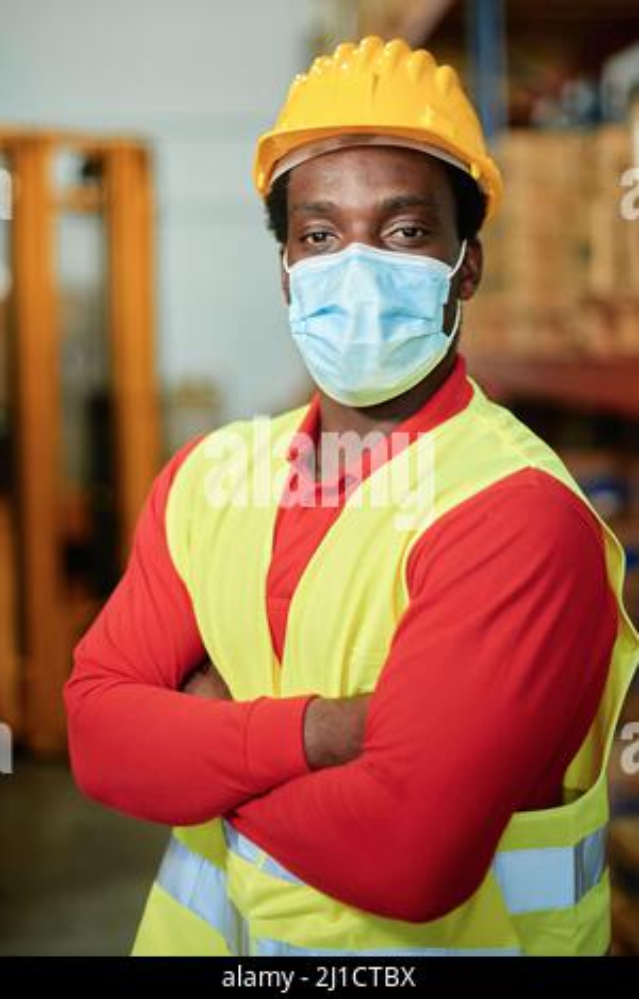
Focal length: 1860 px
the blue surgical mask @ (369, 320)–the red long-sleeve shirt @ (424, 712) distance: 0.4 m
width of the red long-sleeve shirt: 0.5 m
the yellow hard hat depth value: 1.7 m
real distance the yellow hard hat @ (378, 113) to the red shirt collar @ (397, 435): 0.3 m
